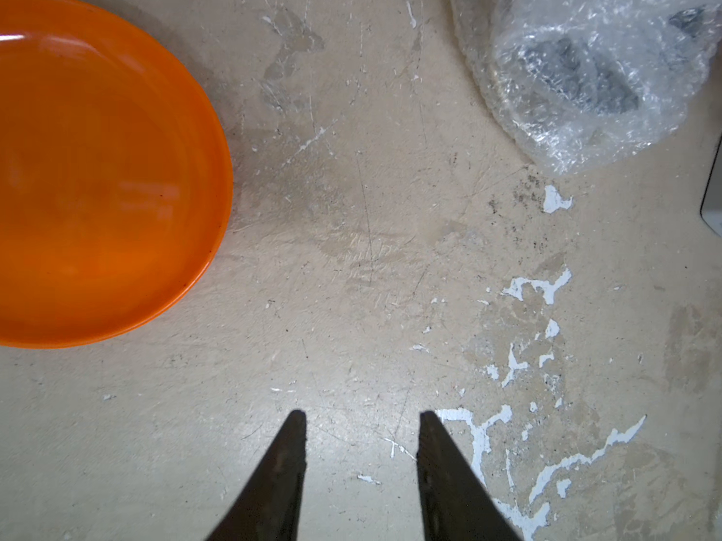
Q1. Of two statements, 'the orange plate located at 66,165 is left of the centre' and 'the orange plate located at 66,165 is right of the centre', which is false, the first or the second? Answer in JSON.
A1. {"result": "the second"}

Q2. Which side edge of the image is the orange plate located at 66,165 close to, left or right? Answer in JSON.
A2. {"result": "left"}

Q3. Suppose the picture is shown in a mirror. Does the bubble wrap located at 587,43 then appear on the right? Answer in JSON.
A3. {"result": "no"}

